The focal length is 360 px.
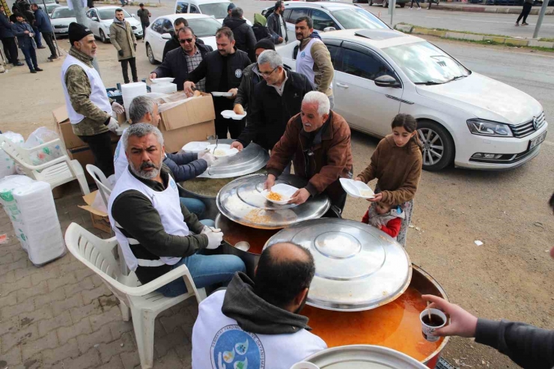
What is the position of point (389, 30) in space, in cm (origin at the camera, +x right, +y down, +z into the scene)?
(229, -314, 738)

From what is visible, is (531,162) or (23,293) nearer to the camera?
(23,293)

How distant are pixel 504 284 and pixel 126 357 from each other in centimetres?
335

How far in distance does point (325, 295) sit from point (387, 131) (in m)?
4.28

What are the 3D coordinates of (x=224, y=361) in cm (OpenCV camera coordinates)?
(-22, 72, 148)

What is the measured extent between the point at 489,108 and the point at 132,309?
4.93 m

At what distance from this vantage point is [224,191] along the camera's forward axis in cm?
319

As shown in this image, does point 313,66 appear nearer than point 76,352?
No

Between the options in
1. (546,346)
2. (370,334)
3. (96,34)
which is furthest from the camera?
(96,34)

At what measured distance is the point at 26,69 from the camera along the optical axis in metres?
12.6

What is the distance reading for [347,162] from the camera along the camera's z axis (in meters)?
3.28

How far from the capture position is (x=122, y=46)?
887 cm

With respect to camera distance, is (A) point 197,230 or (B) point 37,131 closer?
(A) point 197,230

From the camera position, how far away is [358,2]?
2867 centimetres

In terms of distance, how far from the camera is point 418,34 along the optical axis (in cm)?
1596

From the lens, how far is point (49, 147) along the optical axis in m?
4.71

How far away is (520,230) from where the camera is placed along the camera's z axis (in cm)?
409

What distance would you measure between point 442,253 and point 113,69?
11.9 metres

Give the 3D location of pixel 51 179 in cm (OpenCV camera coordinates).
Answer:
(-276, -6, 444)

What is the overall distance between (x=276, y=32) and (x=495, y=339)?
8.54m

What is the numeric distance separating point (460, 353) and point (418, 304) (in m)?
0.67

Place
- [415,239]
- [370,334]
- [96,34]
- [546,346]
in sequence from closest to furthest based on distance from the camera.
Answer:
[546,346], [370,334], [415,239], [96,34]

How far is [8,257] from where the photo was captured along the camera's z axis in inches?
152
